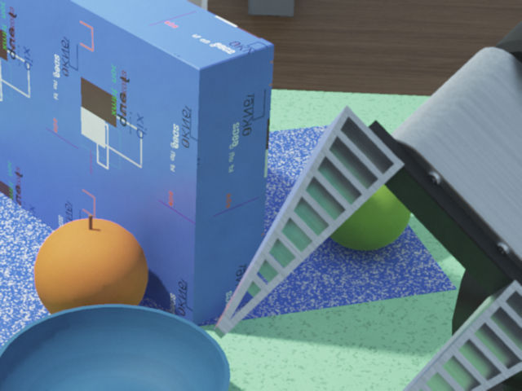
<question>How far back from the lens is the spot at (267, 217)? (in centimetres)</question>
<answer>About 110.9 centimeters</answer>
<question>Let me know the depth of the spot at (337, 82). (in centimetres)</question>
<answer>About 322.1 centimeters</answer>
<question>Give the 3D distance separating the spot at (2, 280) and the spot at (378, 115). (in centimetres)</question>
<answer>About 37.7 centimeters</answer>
